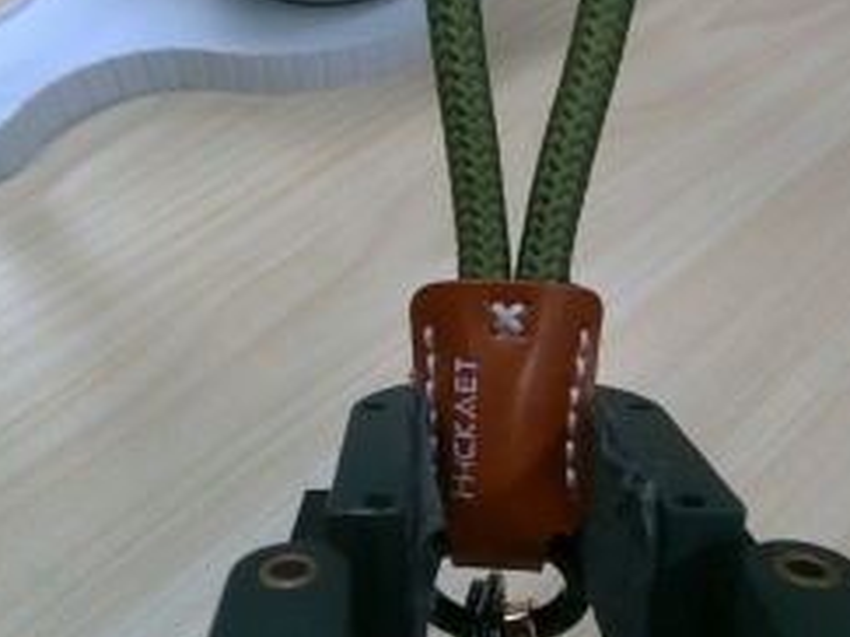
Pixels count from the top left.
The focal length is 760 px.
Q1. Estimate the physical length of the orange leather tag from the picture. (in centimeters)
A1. 3.7

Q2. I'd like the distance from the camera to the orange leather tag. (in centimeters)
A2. 9.6

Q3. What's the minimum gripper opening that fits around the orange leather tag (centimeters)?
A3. 2.1

